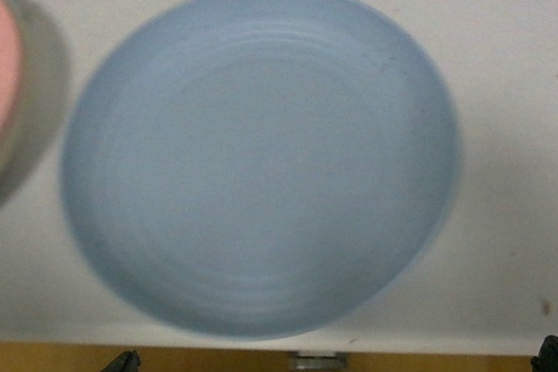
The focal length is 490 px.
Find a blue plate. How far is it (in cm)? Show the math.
Location: (259, 163)
Opposite edges: (90, 261), (427, 59)
Size in pixels = √((427 − 90)² + (261 − 59)²) = 393 px
Actual size ≈ 21.9 cm
Distance = focal length × actual size / size in pixels = 490 × 21.9 / 393 = 27.3 cm
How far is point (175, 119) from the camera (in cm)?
30.1
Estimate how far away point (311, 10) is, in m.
0.302
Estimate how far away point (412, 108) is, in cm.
27.7
